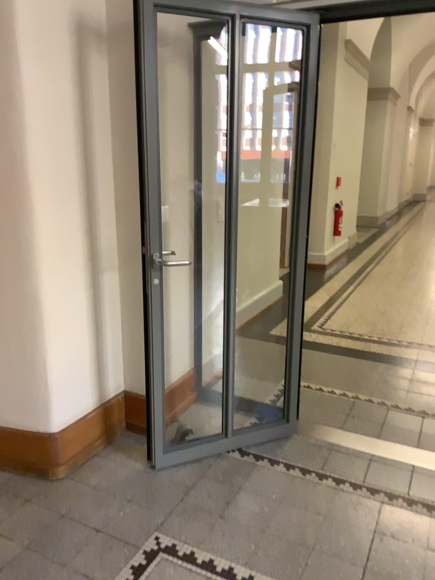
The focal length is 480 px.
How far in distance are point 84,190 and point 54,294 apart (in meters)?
0.51

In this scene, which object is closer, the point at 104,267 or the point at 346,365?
the point at 104,267

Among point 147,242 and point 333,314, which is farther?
point 333,314

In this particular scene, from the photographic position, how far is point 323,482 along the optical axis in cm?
225

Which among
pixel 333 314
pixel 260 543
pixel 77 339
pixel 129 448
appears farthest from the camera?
pixel 333 314

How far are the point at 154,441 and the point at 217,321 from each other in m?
0.82

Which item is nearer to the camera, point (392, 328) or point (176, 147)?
point (176, 147)

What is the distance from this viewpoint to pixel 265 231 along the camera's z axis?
4586mm

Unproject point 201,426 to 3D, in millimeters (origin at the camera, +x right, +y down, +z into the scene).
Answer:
(-81, 770, 2607)

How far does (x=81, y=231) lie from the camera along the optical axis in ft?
7.43

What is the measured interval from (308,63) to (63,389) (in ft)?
6.31

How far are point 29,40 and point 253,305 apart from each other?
122 inches

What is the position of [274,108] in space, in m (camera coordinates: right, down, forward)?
(0.49, -1.49, 4.11)

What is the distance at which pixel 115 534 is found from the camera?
1.93 meters

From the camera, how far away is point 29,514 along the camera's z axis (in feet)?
6.69

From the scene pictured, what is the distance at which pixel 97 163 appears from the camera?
7.52 feet

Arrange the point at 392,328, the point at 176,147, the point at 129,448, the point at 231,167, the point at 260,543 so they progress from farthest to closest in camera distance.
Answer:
the point at 392,328
the point at 176,147
the point at 129,448
the point at 231,167
the point at 260,543

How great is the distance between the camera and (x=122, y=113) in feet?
7.66

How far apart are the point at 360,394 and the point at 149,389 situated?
153cm

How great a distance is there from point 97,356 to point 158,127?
1187mm

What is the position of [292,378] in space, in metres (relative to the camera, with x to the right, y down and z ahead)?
(0.41, 0.51, 2.59)

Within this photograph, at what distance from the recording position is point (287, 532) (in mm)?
1953

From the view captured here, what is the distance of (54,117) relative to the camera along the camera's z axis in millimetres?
2029
